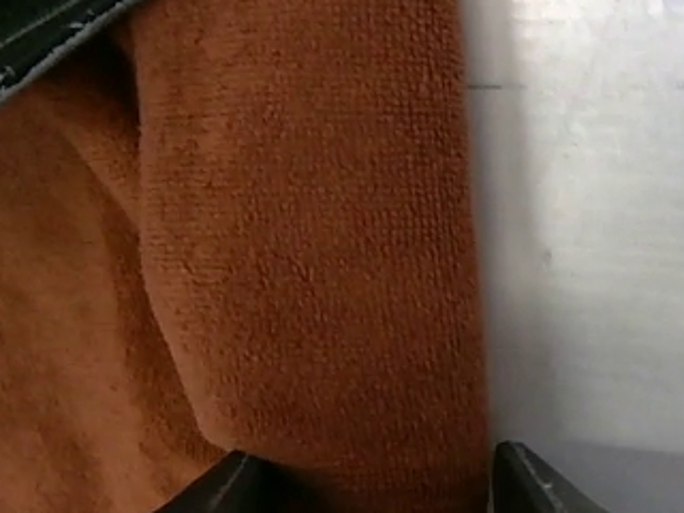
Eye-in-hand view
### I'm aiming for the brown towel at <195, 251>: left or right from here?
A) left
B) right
A

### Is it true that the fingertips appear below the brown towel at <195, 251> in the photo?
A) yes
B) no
A

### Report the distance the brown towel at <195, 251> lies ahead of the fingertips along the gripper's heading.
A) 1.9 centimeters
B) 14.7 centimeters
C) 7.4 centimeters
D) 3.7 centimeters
A

